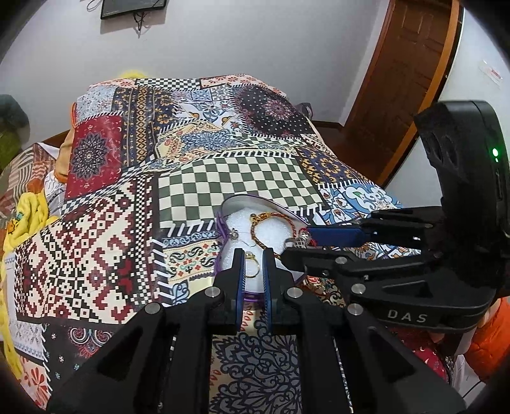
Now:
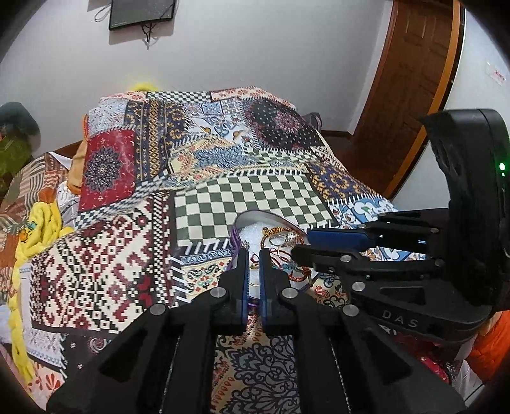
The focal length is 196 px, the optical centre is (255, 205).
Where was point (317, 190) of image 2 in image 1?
[307, 173]
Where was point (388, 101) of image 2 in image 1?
[380, 93]
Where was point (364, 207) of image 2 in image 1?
[356, 192]
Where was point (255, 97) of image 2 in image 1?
[246, 84]
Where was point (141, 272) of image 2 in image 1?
[122, 256]
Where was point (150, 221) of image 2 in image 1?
[132, 203]
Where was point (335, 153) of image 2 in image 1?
[325, 141]
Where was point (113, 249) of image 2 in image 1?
[94, 232]
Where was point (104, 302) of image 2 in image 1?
[84, 289]
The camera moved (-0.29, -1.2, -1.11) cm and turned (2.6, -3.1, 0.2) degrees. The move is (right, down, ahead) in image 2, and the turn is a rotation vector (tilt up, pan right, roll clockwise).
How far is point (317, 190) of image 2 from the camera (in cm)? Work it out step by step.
In image 1: (307, 173)
Lens distortion: small
Corrected for the turn = (307, 173) rotated by (-2.6, 3.1, -0.2) degrees = (318, 181)
Shift in y = 181 - 190 = -9 px, too small to triangulate
Depth ≈ 29.8 cm
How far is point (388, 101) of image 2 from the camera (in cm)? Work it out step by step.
In image 1: (380, 93)
Lens distortion: too large to triangulate
Depth ≈ 136.3 cm
